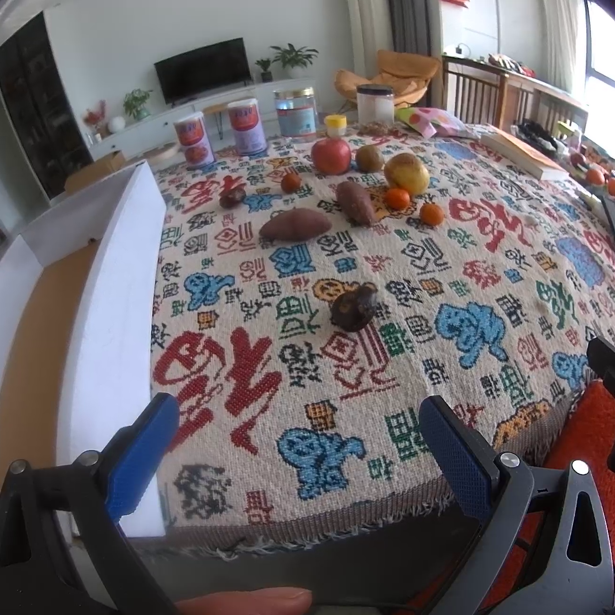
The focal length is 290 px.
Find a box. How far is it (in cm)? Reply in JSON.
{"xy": [107, 165], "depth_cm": 200.2}
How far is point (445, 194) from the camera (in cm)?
36.9
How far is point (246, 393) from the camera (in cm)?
23.1
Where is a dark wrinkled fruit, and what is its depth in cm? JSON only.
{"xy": [352, 308], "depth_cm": 24.1}
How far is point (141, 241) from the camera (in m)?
0.311
